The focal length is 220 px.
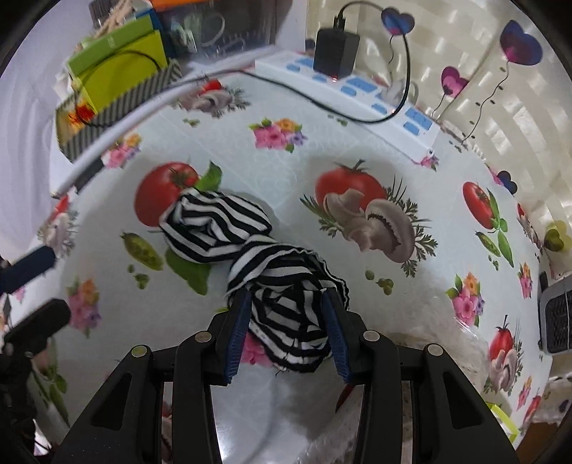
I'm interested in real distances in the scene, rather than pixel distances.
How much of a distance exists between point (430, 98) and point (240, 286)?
0.357 metres

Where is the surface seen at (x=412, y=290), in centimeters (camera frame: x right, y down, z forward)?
(10.0, 4.0, 14.8)

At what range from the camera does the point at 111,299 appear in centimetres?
13.4

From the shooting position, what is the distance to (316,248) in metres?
0.158

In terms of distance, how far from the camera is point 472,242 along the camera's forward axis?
16.9 centimetres

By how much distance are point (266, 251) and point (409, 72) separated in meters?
0.227

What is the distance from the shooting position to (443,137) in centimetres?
22.9

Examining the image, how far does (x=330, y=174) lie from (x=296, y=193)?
0.125ft

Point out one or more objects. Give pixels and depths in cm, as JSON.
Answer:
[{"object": "black-and-white striped cloth", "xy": [215, 228], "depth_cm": 13.1}, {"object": "white power strip", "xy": [358, 89], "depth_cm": 20.9}]

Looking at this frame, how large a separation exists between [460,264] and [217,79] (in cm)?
37.7

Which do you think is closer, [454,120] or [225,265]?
[225,265]

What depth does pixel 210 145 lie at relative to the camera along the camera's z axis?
0.631ft

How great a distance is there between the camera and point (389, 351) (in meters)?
0.066

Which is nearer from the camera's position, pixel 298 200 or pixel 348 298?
pixel 348 298

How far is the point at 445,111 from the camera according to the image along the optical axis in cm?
22.1

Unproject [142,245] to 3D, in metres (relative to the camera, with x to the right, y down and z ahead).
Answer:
(-0.115, 0.005, 0.152)

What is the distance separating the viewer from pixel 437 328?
0.136 m

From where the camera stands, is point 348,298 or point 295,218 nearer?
point 348,298
